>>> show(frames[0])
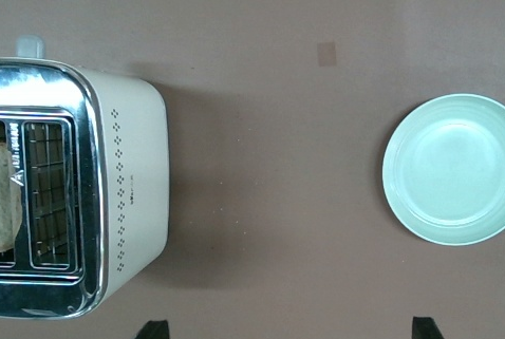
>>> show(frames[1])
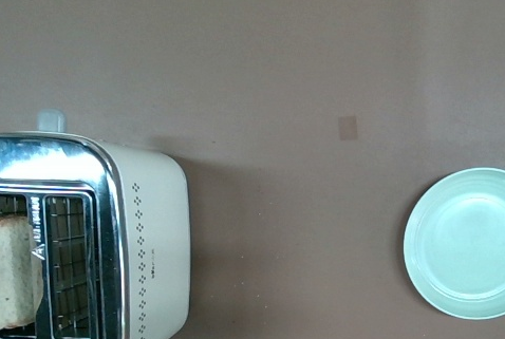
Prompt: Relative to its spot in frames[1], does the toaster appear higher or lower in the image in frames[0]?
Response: Higher

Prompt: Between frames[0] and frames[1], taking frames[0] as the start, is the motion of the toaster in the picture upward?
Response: No

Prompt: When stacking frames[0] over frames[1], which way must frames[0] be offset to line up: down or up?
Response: Down

